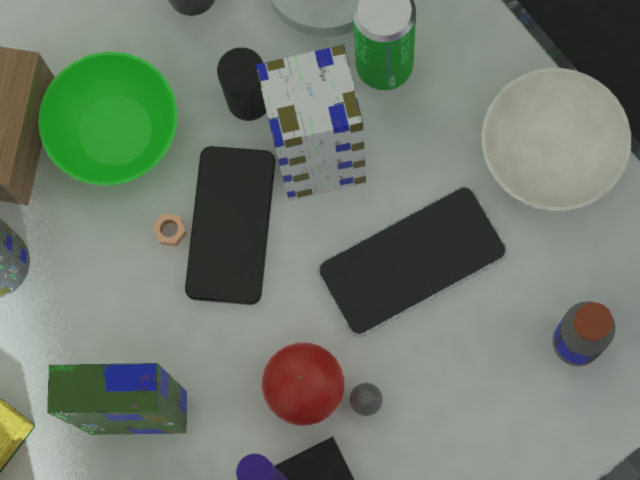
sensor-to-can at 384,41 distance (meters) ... 1.24
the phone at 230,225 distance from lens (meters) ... 1.33
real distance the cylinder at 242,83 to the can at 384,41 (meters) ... 0.13
